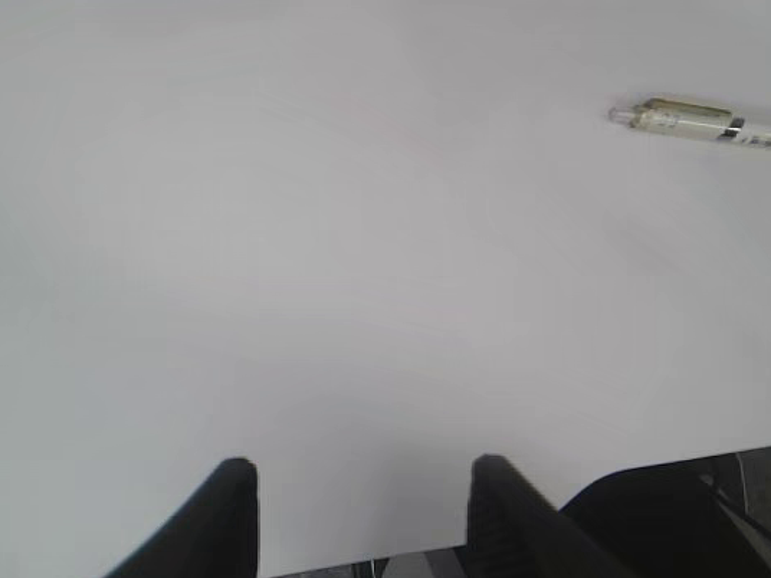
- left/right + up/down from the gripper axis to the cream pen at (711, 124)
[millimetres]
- It's 168 mm to the right and 38 mm up in the gripper's frame.
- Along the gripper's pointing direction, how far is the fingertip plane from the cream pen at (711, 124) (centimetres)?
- That'd be 25.3 cm.
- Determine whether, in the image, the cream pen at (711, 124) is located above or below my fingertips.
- The cream pen at (711, 124) appears above the fingertips in the image.
